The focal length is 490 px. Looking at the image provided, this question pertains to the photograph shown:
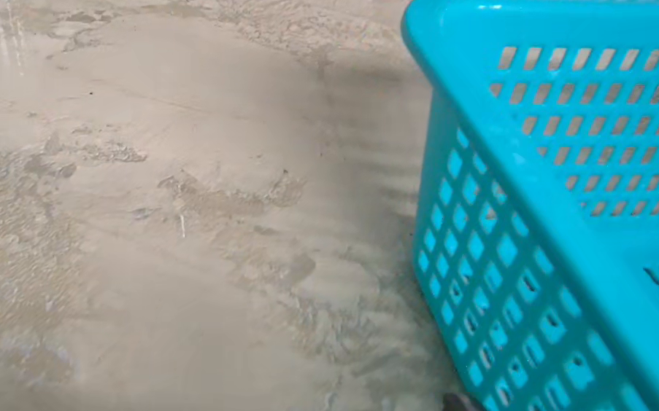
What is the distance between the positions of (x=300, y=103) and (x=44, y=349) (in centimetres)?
18.8

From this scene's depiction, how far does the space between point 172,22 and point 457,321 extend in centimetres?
24.8

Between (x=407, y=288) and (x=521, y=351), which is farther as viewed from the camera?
(x=407, y=288)

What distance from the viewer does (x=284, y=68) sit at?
0.315 m

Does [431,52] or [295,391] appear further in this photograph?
[295,391]

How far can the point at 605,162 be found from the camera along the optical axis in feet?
0.834

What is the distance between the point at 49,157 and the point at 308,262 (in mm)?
134

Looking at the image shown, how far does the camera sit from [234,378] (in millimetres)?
182

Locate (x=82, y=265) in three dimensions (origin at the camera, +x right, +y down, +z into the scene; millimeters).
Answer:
(-102, 24, 188)

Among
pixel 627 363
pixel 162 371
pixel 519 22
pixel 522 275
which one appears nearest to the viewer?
pixel 627 363

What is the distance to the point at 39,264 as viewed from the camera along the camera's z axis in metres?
0.183

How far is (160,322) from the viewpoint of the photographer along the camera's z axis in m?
0.185

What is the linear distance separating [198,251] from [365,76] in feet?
0.573

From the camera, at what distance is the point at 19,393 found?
15.4 centimetres

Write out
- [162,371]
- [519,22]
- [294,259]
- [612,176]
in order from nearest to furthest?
[162,371]
[519,22]
[294,259]
[612,176]

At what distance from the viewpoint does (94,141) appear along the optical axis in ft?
0.758

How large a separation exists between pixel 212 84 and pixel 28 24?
133mm

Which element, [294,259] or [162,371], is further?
[294,259]

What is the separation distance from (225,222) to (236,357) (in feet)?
0.195

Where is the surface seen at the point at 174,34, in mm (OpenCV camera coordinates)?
(-105, -109, 310)

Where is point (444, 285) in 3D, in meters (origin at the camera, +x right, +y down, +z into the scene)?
(0.038, 0.026, 0.202)

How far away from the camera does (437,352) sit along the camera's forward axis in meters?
0.215

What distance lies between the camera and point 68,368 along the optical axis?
16.4cm
